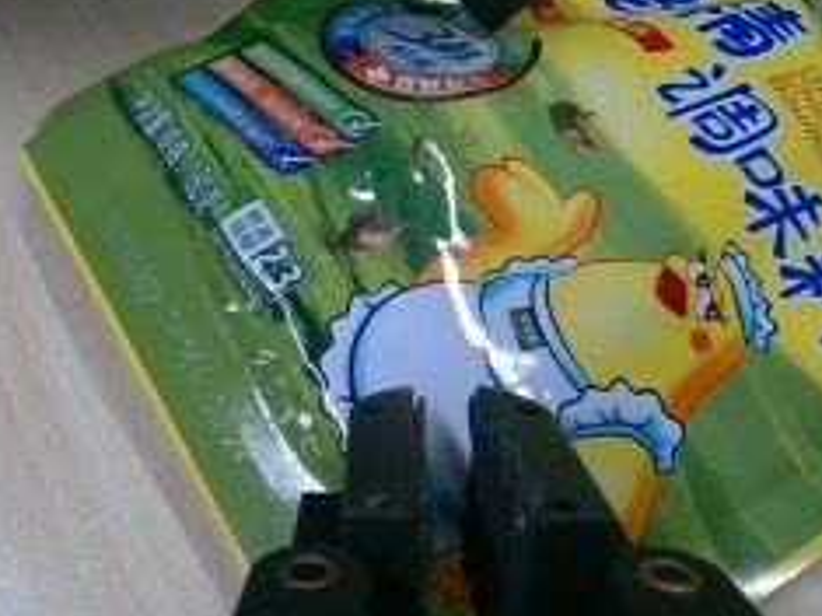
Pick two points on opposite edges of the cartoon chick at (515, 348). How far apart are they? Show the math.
Real size ≈ 4.7 cm
Edges: (416, 281), (673, 457)
Size in pixels = √((673 − 416)² + (457 − 281)²) = 311 px
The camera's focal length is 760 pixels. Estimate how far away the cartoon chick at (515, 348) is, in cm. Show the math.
Distance from the camera = focal length × real size / size in pixels = 760 × 4.7 / 311 = 11.5 cm
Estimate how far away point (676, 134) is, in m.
0.13
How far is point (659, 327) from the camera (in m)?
0.12
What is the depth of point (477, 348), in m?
0.11
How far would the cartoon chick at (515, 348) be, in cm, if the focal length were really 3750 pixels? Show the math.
Distance from the camera = focal length × real size / size in pixels = 3750 × 4.7 / 311 = 56.7 cm
